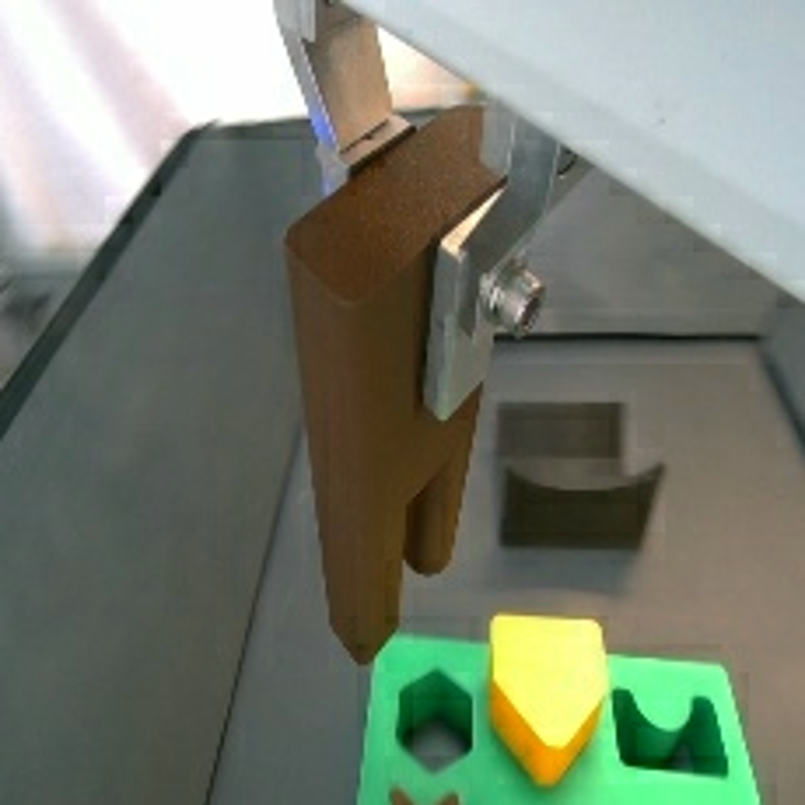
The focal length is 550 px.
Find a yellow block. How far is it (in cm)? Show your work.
Position in the image: (547, 677)
Opposite edges: (491, 700), (600, 700)
Span in the image = 600 - 491 = 109 px
Actual span: about 5.8 cm
Depth = focal length * actual span / span in the image = 550 * 5.8 / 109 = 29.3 cm
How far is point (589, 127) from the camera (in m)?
0.071
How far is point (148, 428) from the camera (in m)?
0.452
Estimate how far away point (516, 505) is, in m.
0.453
